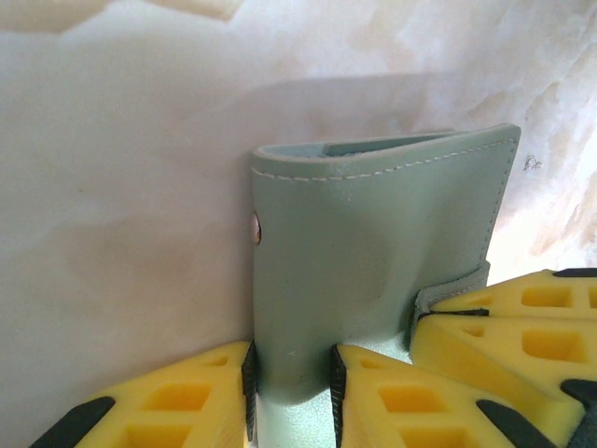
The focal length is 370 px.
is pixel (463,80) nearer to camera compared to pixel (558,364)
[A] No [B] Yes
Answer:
A
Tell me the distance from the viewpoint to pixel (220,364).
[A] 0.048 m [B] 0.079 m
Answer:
B
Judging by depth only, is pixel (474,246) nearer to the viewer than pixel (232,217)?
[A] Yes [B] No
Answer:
B
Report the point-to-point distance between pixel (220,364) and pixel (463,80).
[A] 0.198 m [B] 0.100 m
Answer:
B
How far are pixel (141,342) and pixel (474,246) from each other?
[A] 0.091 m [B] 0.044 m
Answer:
A
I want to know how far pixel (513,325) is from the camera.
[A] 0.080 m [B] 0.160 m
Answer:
A
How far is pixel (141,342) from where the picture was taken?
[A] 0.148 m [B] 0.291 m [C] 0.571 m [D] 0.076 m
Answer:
D
